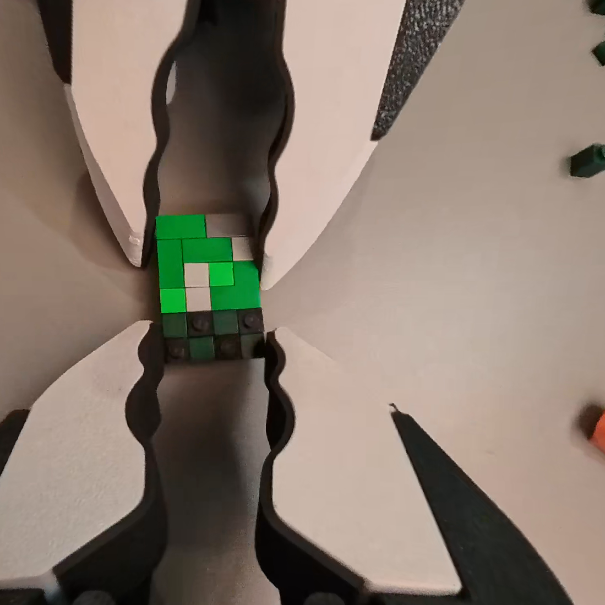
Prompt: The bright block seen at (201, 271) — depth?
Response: roughly 14.2 centimetres

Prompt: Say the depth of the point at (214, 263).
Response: roughly 14.3 centimetres

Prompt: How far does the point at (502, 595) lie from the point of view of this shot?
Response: roughly 6.3 centimetres

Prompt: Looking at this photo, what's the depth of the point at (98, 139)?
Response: roughly 11.8 centimetres

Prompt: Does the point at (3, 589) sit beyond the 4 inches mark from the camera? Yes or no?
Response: no

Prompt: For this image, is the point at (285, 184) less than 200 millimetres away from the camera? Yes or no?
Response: yes

